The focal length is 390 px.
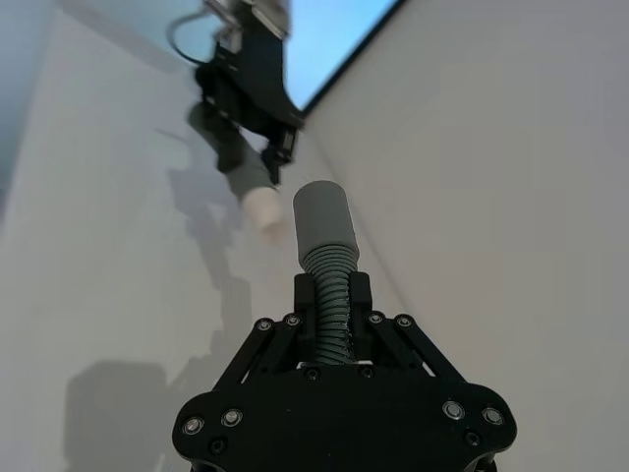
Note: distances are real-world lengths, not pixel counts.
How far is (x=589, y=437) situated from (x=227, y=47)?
63.8 cm

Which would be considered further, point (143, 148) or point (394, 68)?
point (394, 68)

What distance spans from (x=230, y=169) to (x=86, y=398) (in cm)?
16.7

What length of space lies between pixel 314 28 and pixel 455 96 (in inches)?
13.74

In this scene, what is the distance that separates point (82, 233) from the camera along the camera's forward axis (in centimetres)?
30.3

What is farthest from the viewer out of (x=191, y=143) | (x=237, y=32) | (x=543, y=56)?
(x=543, y=56)

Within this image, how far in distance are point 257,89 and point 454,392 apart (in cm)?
24.3

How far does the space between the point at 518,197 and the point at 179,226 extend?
1.741 ft

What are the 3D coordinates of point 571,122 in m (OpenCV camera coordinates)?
(0.392, -0.175, 0.588)

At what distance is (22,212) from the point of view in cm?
27.6

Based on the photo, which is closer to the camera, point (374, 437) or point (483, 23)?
point (374, 437)

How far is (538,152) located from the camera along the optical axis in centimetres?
61.7

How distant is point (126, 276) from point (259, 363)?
0.218 meters

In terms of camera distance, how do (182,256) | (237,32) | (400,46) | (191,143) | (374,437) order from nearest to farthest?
1. (374,437)
2. (237,32)
3. (182,256)
4. (191,143)
5. (400,46)

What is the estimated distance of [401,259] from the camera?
2.540 ft

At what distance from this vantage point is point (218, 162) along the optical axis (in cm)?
26.4

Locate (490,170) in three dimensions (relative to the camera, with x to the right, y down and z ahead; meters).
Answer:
(0.303, -0.114, 0.668)

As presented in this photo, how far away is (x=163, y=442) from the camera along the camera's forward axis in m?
0.248

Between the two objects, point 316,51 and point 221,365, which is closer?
point 221,365

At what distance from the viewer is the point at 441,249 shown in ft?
2.349

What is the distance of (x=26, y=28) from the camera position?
0.541m

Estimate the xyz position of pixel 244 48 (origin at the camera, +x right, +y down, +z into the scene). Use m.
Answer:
(-0.055, -0.141, 0.290)

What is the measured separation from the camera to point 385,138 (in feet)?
2.731
